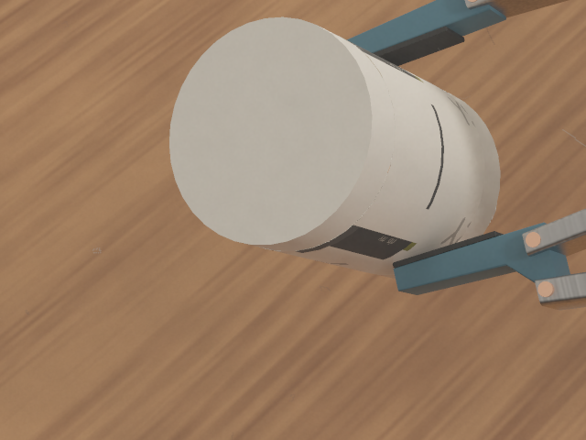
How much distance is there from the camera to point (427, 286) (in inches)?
19.52

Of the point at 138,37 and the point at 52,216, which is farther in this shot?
the point at 138,37

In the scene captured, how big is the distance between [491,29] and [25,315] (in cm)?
26.6

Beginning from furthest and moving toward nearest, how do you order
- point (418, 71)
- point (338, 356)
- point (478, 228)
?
point (418, 71), point (338, 356), point (478, 228)

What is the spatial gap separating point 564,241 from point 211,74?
4.42 inches

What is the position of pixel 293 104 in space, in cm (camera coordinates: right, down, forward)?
(0.0, -3.2, 45.0)

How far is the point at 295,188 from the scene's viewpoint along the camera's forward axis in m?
0.446

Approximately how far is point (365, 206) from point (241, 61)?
0.054 m

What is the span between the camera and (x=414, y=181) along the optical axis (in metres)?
0.466

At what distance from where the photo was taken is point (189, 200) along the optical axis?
46.2 centimetres

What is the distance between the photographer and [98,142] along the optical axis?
29.00 inches

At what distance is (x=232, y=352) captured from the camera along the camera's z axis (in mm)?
670

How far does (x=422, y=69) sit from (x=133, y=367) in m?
0.208

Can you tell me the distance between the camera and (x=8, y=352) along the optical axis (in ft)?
2.194

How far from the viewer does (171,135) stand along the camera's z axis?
0.467 meters

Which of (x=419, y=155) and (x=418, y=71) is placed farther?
(x=418, y=71)

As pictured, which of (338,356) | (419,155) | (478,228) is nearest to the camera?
(419,155)

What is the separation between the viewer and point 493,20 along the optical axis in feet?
1.656

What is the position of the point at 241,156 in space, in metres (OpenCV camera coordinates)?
(-0.014, -0.018, 0.455)

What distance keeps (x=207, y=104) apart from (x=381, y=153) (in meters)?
0.054

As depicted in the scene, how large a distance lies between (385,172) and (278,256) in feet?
0.836

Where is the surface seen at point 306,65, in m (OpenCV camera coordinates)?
(0.004, -0.043, 0.449)

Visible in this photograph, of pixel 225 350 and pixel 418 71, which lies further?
pixel 418 71
